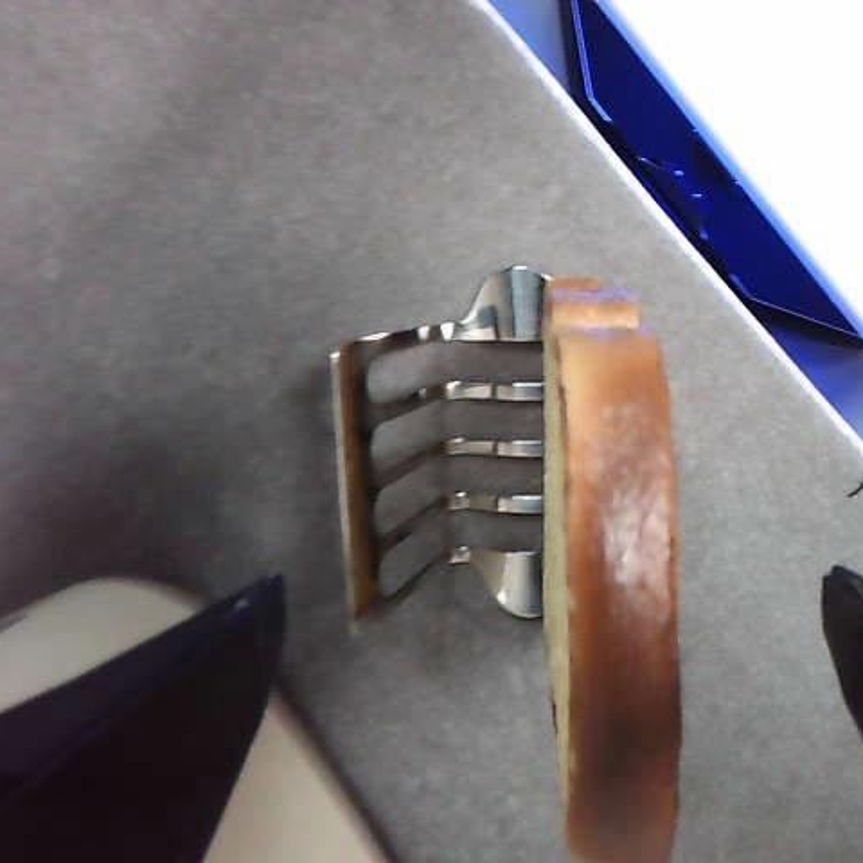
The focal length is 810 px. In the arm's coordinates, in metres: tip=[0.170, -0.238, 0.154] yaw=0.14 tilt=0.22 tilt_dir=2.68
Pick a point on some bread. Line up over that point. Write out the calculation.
Bread: pixel (615, 540)
Going straight down, the gripper lands at: (560, 629)
Error right in the image ≈ 0.008 m
Error up in the image ≈ 0.015 m
Image right, in the arm's axes = (cos(yaw), sin(yaw)) = (cos(0.14), sin(0.14)) = (0.990, 0.140)
Image up, in the arm's axes = (-sin(yaw), cos(yaw)) = (-0.140, 0.990)
Move = error right · image right + error up · image up = 0.008 · (0.990, 0.140) + 0.015 · (-0.140, 0.990) = (0.006, 0.016) m
New position = tip + move = (0.170, -0.238) + (0.006, 0.016) = (0.176, -0.222) m
Length of the move = √(0.006² + 0.016²) = 0.017 m
Lined up already (within 0.02 m)? 0.017 < 0.02, so yes
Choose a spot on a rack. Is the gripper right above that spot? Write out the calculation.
Rack: pixel (425, 450)
Going straight down, the gripper lands at: (560, 629)
Error right in the image ≈ -0.071 m
Error up in the image ≈ -0.010 m, after correcting for the viewing angle (in raw pixels, the point is above the landing spot)
Image right, in the arm's axes = (cos(yaw), sin(yaw)) = (cos(0.14), sin(0.14)) = (0.990, 0.140)
Image up, in the arm's axes = (-sin(yaw), cos(yaw)) = (-0.140, 0.990)
Move = error right · image right + error up · image up = -0.071 · (0.990, 0.140) + (-0.010) · (-0.140, 0.990) = (-0.069, -0.020) m
New position = tip + move = (0.170, -0.238) + (-0.069, -0.020) = (0.101, -0.258) m
Length of the move = √((-0.069)² + (-0.020)²) = 0.072 m
Lined up (within 0.02 m)? 0.072 ≥ 0.02, so no
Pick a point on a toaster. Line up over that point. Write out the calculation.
Toaster: pixel (74, 630)
Going straight down, the gripper lands at: (560, 629)
Error right in the image ≈ -0.160 m
Error up in the image ≈ -0.052 m
Image right, in the arm's axes = (cos(yaw), sin(yaw)) = (cos(0.14), sin(0.14)) = (0.990, 0.140)
Image up, in the arm's axes = (-sin(yaw), cos(yaw)) = (-0.140, 0.990)
Move = error right · image right + error up · image up = -0.160 · (0.990, 0.140) + (-0.052) · (-0.140, 0.990) = (-0.151, -0.074) m
New position = tip + move = (0.170, -0.238) + (-0.151, -0.074) = (0.019, -0.312) m
Length of the move = √((-0.151)² + (-0.074)²) = 0.168 m
Lined up already (within 0.02 m)? 0.168 ≥ 0.02, so no
